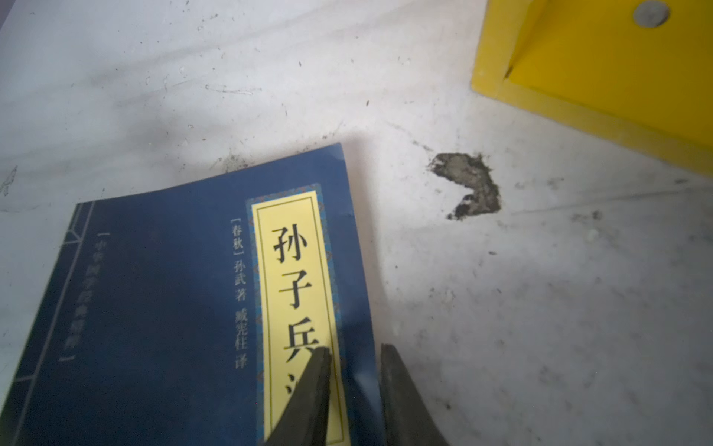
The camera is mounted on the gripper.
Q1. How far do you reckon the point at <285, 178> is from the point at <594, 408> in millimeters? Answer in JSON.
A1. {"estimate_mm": 135}

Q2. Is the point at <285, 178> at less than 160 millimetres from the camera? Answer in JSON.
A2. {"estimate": true}

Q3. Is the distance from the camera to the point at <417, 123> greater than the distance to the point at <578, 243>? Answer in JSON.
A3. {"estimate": true}

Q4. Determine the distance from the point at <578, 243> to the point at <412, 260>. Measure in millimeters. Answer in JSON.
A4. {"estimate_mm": 59}

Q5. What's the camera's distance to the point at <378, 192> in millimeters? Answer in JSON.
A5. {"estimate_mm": 115}

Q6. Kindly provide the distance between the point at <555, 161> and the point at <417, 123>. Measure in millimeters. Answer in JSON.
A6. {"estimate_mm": 56}

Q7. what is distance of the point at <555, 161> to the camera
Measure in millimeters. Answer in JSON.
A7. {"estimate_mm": 97}

